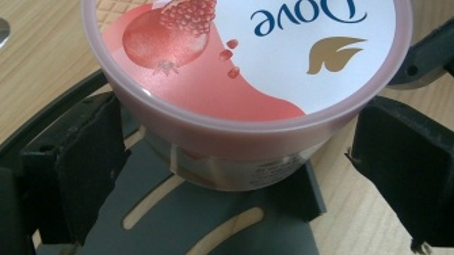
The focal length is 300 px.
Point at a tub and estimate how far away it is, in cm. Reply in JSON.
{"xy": [243, 38], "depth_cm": 7.1}
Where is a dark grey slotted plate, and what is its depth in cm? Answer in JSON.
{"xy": [195, 221], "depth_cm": 16.6}
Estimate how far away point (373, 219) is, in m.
0.159
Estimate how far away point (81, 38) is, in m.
0.244
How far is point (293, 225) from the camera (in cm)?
16.0
